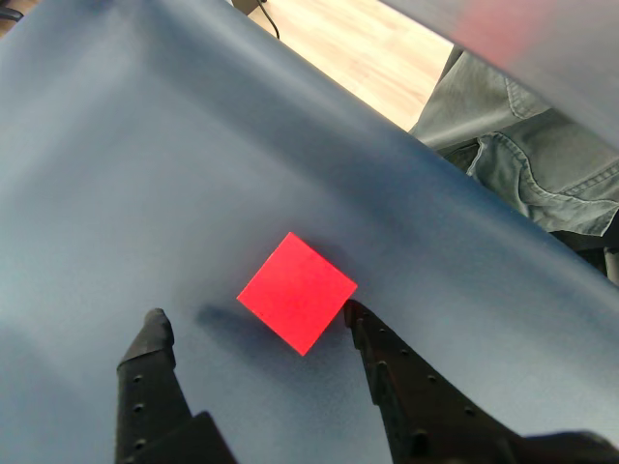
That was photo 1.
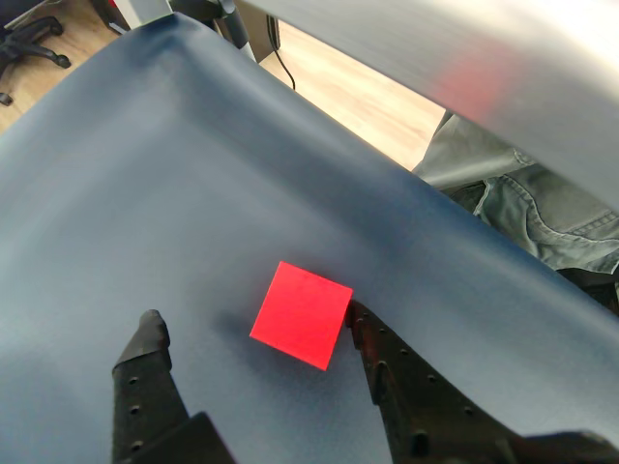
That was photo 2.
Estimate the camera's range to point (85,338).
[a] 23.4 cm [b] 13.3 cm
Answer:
[b]
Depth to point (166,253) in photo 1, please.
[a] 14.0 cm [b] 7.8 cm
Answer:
[a]
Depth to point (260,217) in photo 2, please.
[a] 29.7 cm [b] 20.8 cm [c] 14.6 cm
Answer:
[c]
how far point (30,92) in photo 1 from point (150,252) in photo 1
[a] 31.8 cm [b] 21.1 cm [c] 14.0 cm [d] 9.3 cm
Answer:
[c]
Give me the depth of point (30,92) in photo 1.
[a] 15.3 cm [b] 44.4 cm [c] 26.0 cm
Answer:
[a]
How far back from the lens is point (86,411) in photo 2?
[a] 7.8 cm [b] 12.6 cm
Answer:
[b]
